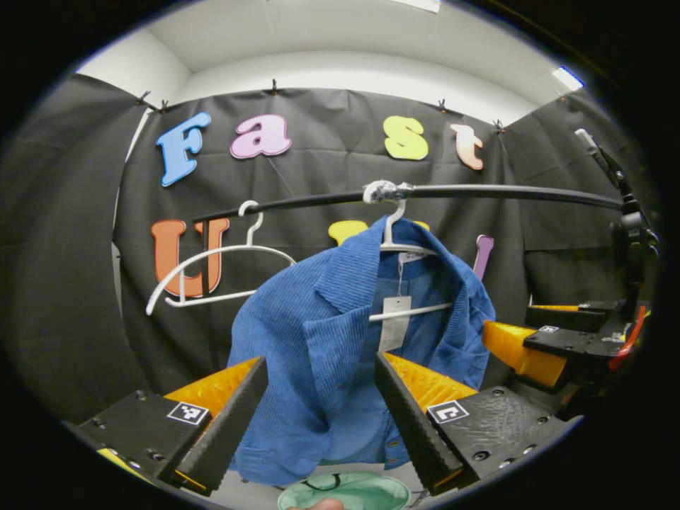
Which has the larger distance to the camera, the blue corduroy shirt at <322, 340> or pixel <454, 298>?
pixel <454, 298>
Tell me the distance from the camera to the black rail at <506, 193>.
roughly 19.6 cm
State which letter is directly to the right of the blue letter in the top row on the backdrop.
A pinkish-purple letter "a" is directly to the right of the blue letter.
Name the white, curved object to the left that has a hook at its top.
It is an empty clothes hanger.
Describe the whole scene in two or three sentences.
A blue corduroy garment hangs on a white hanger from a black rail, with an empty white hanger to its left. Behind them, black fabric is decorated with large colourful letters. Black and orange gripper jaws reach in from the lower part of the view.
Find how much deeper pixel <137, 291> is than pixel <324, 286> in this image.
roughly 34.0 cm
